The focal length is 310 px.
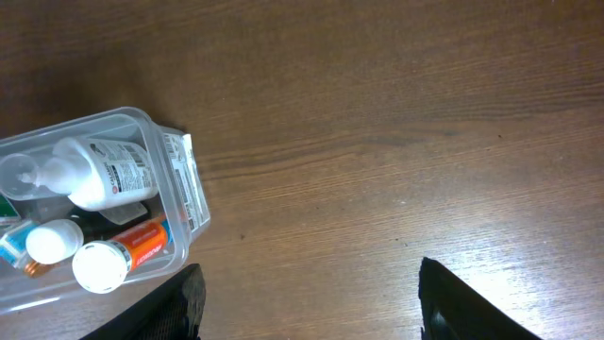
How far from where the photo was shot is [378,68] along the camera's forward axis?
1.035 ft

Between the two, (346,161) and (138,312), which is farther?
(346,161)

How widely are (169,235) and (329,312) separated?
0.624 ft

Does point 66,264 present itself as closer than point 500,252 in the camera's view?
No

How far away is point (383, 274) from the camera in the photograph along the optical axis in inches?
12.98

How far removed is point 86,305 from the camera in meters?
0.351

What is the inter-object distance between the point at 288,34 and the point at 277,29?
0.039 ft

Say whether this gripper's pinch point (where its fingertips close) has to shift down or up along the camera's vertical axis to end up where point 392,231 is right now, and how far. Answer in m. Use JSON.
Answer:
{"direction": "down", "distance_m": 0.032}

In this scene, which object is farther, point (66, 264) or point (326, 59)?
point (66, 264)

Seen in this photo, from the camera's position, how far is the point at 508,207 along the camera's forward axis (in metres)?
0.318

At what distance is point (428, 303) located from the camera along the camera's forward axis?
86 mm

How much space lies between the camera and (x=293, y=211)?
330 millimetres

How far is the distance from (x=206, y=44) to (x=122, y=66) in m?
0.095

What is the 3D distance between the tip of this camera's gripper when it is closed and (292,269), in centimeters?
25.1

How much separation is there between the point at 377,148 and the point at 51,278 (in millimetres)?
396

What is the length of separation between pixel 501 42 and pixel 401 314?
30.3cm

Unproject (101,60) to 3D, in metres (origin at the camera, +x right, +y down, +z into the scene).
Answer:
(-0.215, -0.117, 0.329)

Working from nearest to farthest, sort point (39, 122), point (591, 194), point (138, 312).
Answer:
point (138, 312) < point (591, 194) < point (39, 122)

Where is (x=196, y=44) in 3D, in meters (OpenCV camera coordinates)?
(-0.109, -0.132, 0.323)

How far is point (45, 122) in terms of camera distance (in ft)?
1.105

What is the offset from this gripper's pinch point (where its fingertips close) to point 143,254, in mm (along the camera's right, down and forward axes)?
(-116, 29, 133)

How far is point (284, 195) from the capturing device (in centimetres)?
32.9

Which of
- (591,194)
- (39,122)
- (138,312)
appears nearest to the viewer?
(138,312)

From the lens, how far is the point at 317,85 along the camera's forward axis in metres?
0.320

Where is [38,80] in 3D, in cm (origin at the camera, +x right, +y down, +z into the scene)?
(-28.8, -9.7, 33.4)

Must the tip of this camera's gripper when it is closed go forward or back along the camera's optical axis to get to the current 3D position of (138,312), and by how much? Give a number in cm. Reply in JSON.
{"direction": "back", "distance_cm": 3.0}

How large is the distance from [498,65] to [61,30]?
1.522 feet
